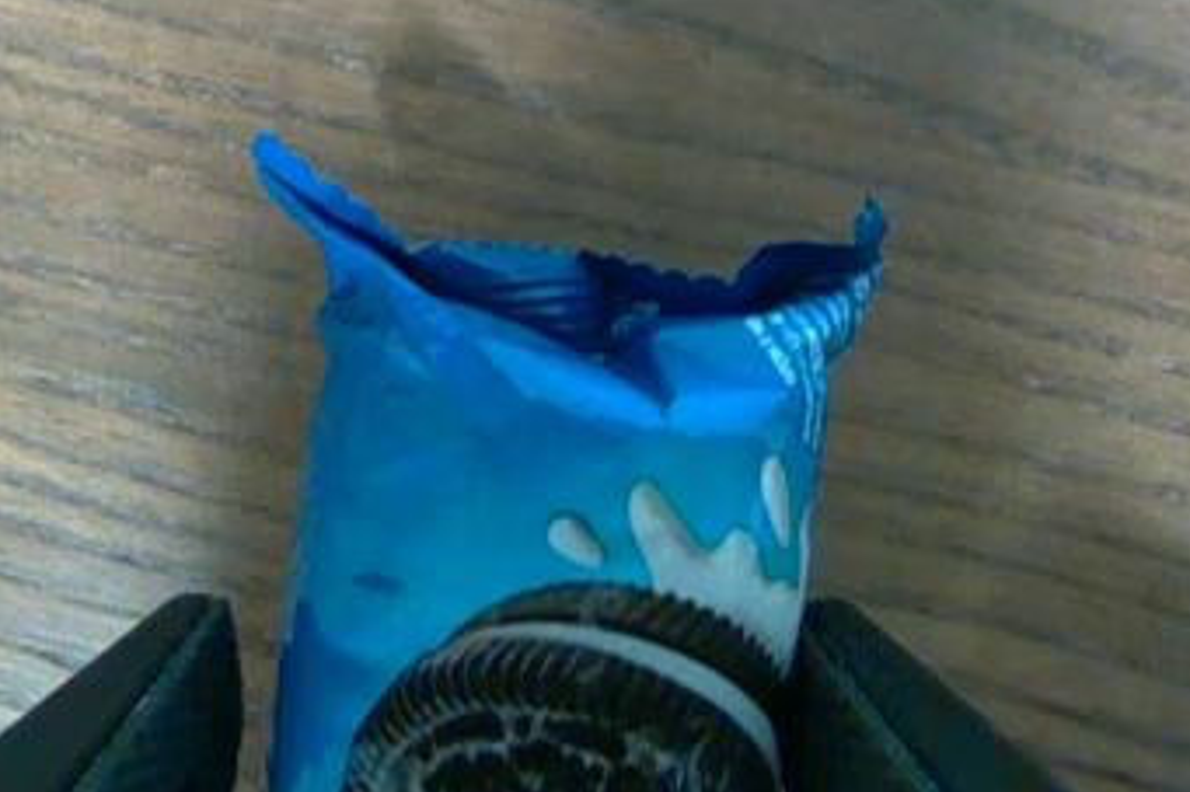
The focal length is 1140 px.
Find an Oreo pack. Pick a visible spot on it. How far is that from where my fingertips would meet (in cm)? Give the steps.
Where the fingertips would meet: at (490, 658), depth ≈ 9.5 cm
Oreo pack: at (567, 448), depth ≈ 8.3 cm
Forward = object depth − fingertip depth = 8.3 − 9.5 = -1.2 cm
Right of the fingertips ≈ 0.6 cm
Down from the fingertips ≈ -2.0 cm
Total distance = √(forward² + right² + down²) = √((-1.2)² + 0.6² + (-2.0)²) = 2.4 cm
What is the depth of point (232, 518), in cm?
12.0
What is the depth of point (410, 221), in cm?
12.4
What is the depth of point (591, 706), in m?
0.079
